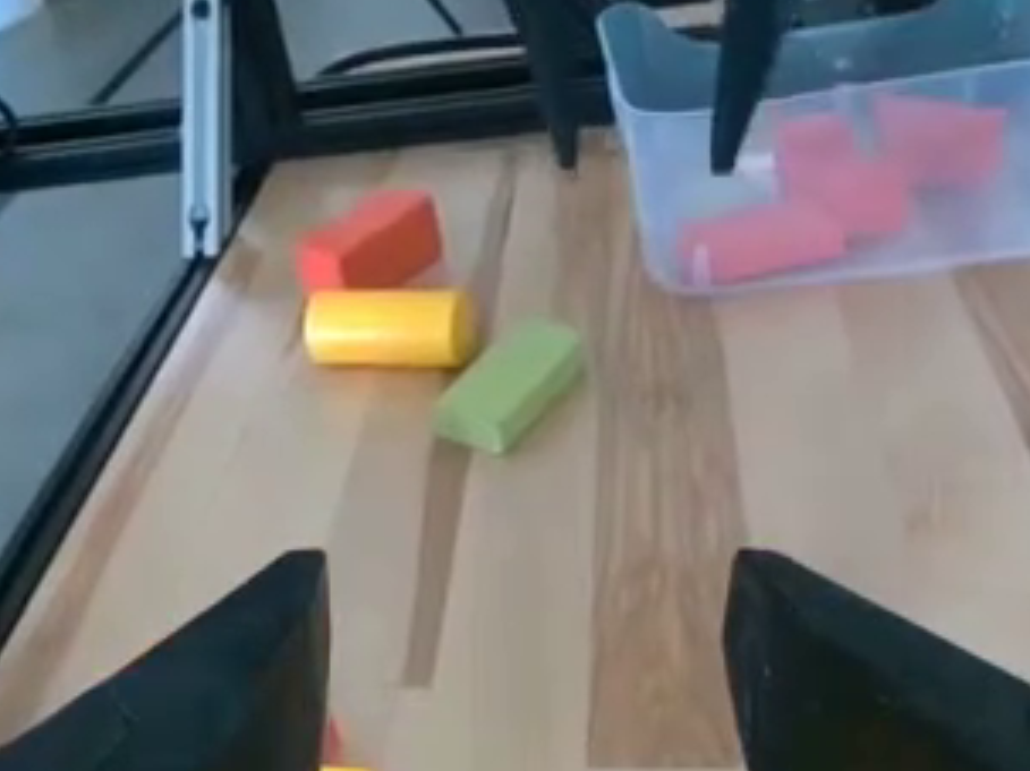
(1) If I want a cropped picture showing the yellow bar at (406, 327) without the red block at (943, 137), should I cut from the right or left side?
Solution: right
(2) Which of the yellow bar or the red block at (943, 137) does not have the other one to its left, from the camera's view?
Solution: the yellow bar
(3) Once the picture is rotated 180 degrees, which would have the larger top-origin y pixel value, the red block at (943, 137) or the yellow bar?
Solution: the red block
